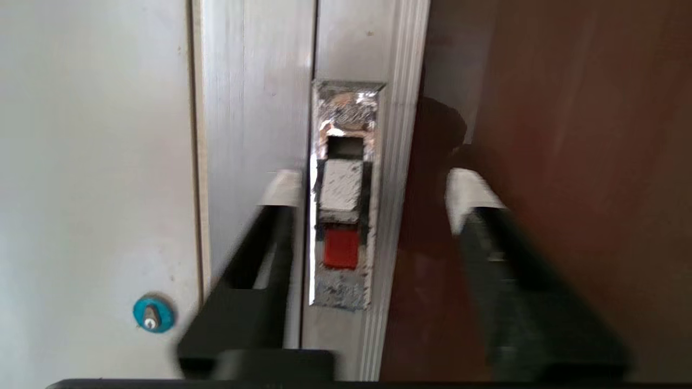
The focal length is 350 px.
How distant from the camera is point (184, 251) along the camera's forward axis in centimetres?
38.3

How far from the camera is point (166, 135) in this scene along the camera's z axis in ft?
1.140

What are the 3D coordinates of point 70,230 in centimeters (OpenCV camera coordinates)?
(-31.0, 3.8, 39.0)

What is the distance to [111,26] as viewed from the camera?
1.049 ft

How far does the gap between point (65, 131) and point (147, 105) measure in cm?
9.8

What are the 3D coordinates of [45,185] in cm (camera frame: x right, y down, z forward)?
(-32.7, -1.3, 37.7)

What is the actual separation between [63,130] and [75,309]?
0.710 feet

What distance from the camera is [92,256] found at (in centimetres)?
39.7

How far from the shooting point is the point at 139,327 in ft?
1.365

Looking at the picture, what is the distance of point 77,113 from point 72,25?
0.268 ft

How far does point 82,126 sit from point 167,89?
0.343 feet

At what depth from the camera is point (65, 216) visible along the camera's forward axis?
0.386 m

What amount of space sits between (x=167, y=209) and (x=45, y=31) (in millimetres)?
199

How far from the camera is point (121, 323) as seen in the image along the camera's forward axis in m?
0.419

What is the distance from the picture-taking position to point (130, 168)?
362 millimetres

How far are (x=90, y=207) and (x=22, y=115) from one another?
0.111 m

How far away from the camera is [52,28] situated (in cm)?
32.6

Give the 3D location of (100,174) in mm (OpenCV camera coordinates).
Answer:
(-260, -24, 367)
